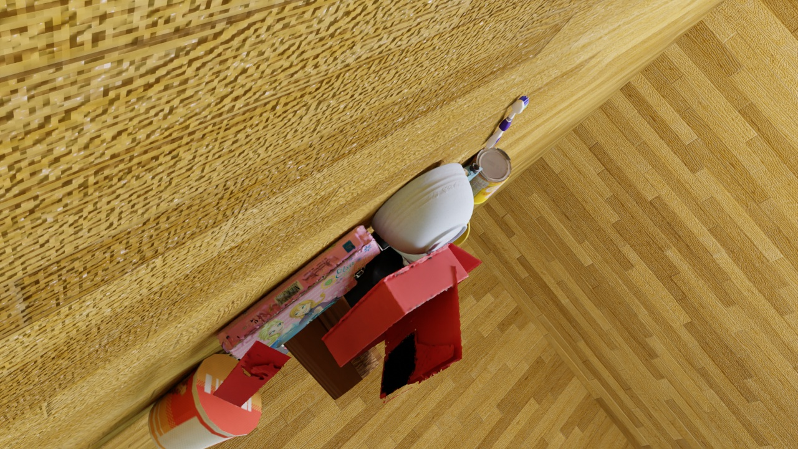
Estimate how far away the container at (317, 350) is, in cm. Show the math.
Opposite edges: (313, 320), (361, 380)
Actual size across the line of sight: about 12.3 cm
Size in the image = sqrt((361 - 313)^2 + (380 - 320)^2) = 77 px
Focal length: about 570 px
Depth = focal length * actual size / size in the image = 570 * 12.3 / 77 = 91.1 cm
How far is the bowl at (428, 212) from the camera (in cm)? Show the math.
Opposite edges: (374, 230), (469, 182)
Actual size across the line of sight: about 14.6 cm
Size in the image = sqrt((469 - 374)^2 + (230 - 182)^2) = 106 px
Depth = focal length * actual size / size in the image = 570 * 14.6 / 106 = 78.5 cm
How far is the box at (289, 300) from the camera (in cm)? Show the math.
Opposite edges: (231, 354), (374, 242)
Actual size across the line of sight: about 23.4 cm
Size in the image = sqrt((374 - 231)^2 + (354 - 242)^2) = 182 px
Depth = focal length * actual size / size in the image = 570 * 23.4 / 182 = 73.3 cm
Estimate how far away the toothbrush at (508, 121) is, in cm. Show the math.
Opposite edges: (526, 96), (484, 148)
Actual size across the line of sight: about 9.7 cm
Size in the image = sqrt((526 - 484)^2 + (148 - 96)^2) = 67 px
Depth = focal length * actual size / size in the image = 570 * 9.7 / 67 = 82.5 cm
